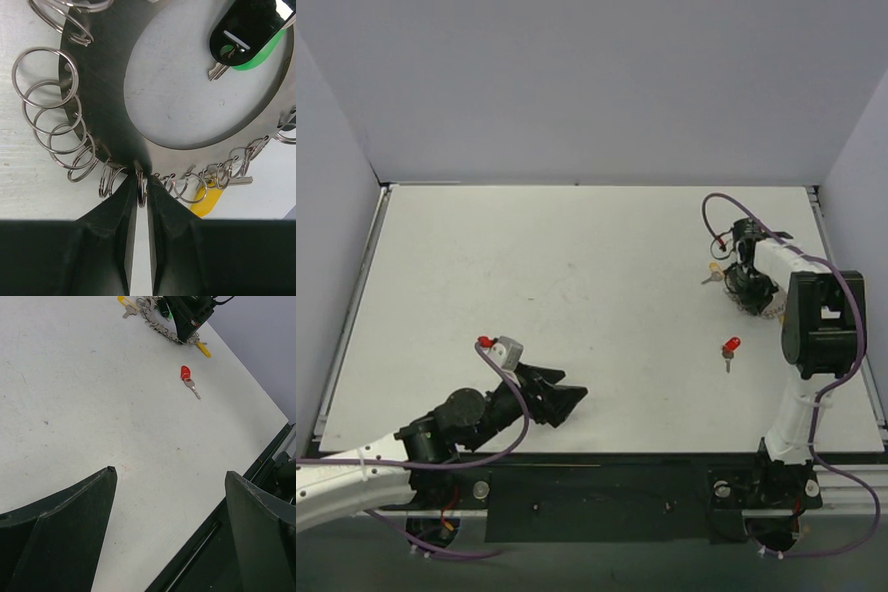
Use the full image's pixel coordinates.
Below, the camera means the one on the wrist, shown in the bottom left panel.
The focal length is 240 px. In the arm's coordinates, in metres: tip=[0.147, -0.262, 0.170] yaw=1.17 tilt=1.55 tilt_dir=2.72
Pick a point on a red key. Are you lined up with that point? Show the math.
Red key: at (186, 373)
Where the gripper would land if lowered straight down: (91, 537)
Offset right in the image: about 0.109 m
Offset up in the image: about 0.345 m
Image right, in the arm's axes = (cos(yaw), sin(yaw)) = (cos(1.17), sin(1.17)) = (0.390, 0.921)
Image up, in the arm's axes = (-sin(yaw), cos(yaw)) = (-0.921, 0.390)
Move = offset right * image right + offset up * image up = 0.109 * (0.390, 0.921) + 0.345 * (-0.921, 0.390) = (-0.275, 0.235) m
Goal = tip + move = (0.147, -0.262) + (-0.275, 0.235) = (-0.128, -0.027) m
Length of the move = sqrt((-0.275)^2 + 0.235^2) = 0.362 m
Lined up (within 0.02 m)? 0.362 >= 0.02, so no
